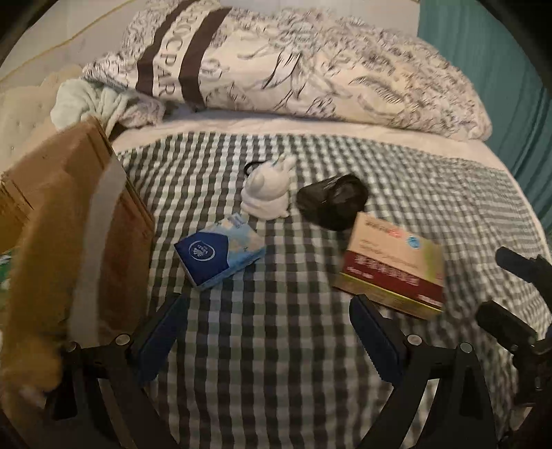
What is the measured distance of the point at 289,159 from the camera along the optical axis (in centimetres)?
19.4

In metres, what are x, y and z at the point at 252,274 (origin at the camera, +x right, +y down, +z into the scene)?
(-0.014, 0.033, 0.189)

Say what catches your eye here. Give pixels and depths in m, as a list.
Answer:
- checked blanket [276,380]: 0.136 m

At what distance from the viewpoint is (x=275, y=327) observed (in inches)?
6.33

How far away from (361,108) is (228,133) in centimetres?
25.2

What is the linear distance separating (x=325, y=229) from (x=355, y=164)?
0.433ft

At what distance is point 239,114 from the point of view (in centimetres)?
39.3

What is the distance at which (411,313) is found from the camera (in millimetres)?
152

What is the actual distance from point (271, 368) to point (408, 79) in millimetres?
559

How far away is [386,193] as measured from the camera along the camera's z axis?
0.807 ft

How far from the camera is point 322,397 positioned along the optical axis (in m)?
0.126

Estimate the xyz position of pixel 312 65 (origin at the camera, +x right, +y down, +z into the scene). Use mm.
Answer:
(77, -295, 272)

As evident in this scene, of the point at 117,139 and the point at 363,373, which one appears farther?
the point at 117,139

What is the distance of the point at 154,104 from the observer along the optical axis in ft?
1.167

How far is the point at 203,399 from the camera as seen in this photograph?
0.411ft

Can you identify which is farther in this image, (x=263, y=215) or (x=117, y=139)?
(x=117, y=139)

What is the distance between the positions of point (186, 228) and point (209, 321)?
110 mm

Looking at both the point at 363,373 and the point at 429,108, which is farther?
the point at 429,108
